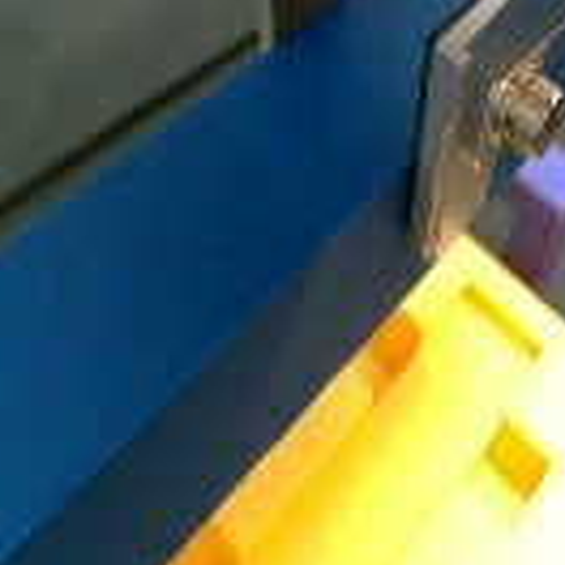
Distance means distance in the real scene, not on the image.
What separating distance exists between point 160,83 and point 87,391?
1.077ft

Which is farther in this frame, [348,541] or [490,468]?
[490,468]

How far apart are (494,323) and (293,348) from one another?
0.193 m

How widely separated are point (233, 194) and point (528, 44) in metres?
0.053

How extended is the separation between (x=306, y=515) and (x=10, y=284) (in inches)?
6.23

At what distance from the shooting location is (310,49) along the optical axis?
0.459 feet

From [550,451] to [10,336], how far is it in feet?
0.679

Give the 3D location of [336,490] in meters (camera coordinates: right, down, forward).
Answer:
(0.020, 0.058, 0.249)

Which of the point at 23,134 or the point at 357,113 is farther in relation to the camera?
the point at 23,134

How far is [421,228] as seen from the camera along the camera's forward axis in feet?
0.415

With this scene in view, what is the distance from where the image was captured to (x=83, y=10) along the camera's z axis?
0.382 meters

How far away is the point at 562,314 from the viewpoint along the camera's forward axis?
1.155 ft

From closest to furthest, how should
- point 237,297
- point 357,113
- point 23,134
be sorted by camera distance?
point 237,297 → point 357,113 → point 23,134

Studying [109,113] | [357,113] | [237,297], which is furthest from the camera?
[109,113]

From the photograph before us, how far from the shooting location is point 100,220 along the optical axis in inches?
4.58

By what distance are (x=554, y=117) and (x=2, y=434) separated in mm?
90

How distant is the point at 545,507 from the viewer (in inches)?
9.33

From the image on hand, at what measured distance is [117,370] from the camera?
0.330 feet

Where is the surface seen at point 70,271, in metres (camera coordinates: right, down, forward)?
(-0.034, -0.001, 0.110)

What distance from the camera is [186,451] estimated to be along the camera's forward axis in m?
0.107

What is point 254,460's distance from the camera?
0.127 m

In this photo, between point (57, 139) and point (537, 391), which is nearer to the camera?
point (537, 391)

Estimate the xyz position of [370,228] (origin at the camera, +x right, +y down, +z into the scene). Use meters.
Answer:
(0.016, -0.007, 0.123)
